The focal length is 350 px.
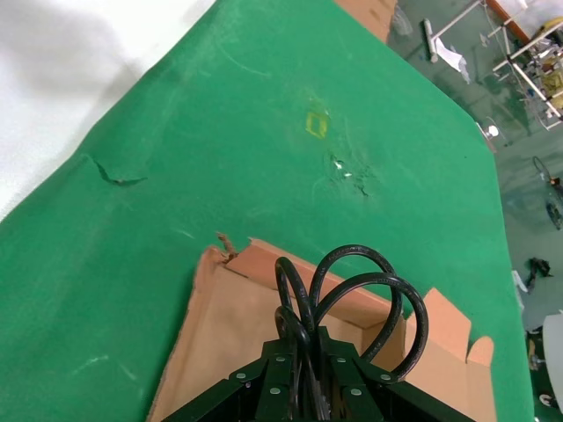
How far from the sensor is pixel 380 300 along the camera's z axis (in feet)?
1.075

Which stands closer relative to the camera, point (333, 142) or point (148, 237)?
point (148, 237)

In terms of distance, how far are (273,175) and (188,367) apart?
0.211 meters

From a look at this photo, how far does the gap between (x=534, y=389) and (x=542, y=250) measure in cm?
129.7

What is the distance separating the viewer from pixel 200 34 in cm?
36.2

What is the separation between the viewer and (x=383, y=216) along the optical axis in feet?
1.518

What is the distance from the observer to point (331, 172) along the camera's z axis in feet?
1.436

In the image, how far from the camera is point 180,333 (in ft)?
0.756

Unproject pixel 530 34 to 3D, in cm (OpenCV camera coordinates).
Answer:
(298.8, -215.6, 411.5)

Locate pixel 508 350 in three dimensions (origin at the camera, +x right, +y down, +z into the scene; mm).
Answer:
(332, 202, 502)

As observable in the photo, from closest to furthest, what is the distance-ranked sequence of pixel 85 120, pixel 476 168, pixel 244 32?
pixel 85 120
pixel 244 32
pixel 476 168

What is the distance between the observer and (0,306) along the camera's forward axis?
212 millimetres

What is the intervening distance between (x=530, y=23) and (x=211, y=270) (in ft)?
17.525

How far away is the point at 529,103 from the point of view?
4.034 meters

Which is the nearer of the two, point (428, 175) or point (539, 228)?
point (428, 175)

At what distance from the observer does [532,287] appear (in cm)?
239.4

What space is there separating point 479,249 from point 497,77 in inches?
160.63

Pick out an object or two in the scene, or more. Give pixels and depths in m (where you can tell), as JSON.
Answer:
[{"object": "looped black power cord", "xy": [352, 281]}, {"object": "empty box", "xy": [220, 308], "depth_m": 0.293}]
